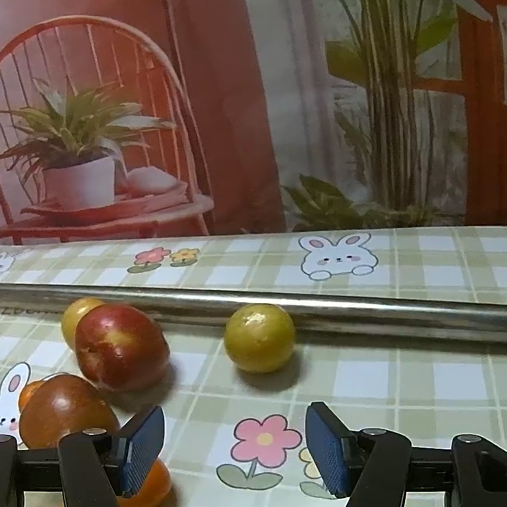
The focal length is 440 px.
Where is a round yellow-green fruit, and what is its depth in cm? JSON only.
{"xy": [258, 332], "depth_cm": 28.7}
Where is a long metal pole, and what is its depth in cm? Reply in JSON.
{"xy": [329, 314], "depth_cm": 31.4}
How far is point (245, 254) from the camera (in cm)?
45.4
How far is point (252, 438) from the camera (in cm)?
26.7
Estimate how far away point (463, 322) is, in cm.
28.0
